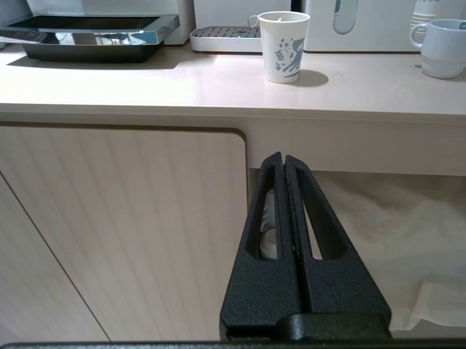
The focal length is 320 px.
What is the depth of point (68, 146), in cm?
46.9
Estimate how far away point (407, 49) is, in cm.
59.9
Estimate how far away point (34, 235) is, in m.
0.61
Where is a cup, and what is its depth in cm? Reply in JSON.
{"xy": [453, 35], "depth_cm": 45.6}
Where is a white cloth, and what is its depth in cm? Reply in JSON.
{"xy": [457, 236], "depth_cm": 68.2}
